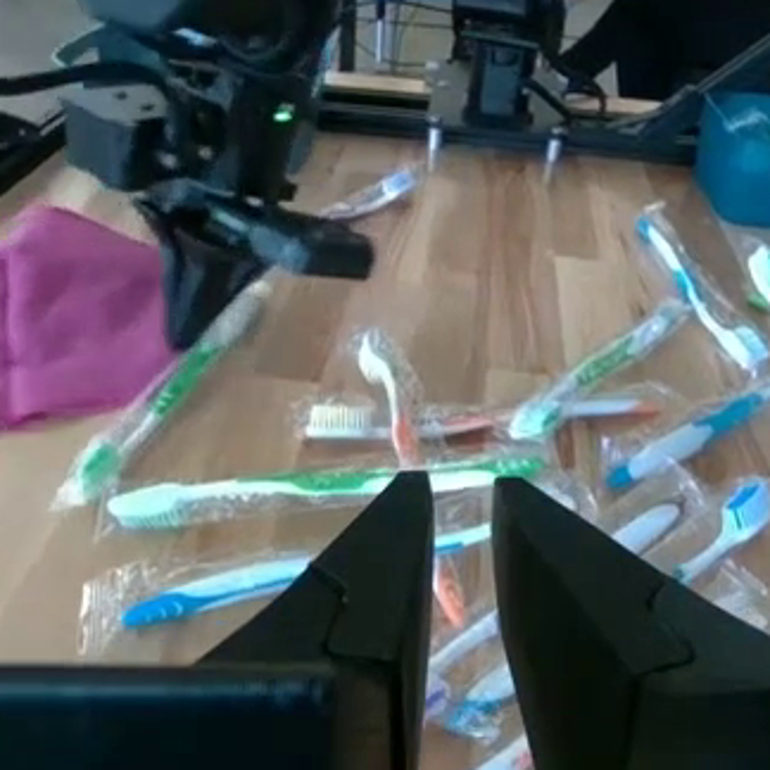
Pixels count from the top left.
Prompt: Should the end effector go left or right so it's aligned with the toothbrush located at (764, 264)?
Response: right

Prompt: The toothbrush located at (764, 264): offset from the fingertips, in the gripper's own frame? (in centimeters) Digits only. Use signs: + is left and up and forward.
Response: (-22, -4, 38)

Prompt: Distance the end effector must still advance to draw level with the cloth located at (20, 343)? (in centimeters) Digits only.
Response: 30

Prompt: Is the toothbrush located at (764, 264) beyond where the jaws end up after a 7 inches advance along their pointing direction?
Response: yes

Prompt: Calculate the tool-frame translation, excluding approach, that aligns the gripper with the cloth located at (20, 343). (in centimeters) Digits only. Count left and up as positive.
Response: (21, -6)

